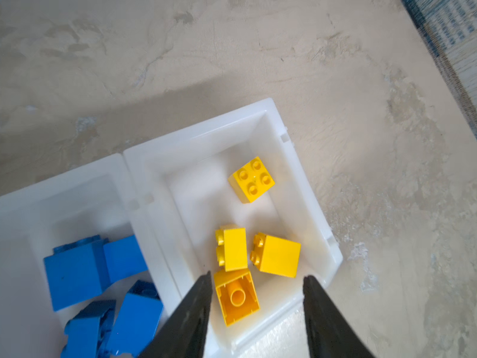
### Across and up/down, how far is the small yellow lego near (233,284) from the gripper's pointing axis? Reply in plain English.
To line the gripper up with the small yellow lego near (233,284) in its own frame, it should move 2.1 centimetres to the left and 7.2 centimetres down.

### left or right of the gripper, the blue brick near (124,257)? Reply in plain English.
From the hand's current position, the blue brick near (124,257) is to the left.

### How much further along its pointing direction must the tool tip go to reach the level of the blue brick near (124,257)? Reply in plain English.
The approach depth from the fingertips to the blue brick near (124,257) is about 6.7 centimetres.

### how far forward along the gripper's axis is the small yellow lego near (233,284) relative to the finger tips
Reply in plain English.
The approach-axis offset between the TCP and the small yellow lego near (233,284) is 5.6 centimetres.

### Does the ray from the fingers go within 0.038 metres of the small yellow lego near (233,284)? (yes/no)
No

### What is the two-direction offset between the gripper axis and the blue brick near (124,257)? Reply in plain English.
Aligning the claw with the blue brick near (124,257) in the gripper's own frame takes 11.7 centimetres to the left and 5.4 centimetres down.

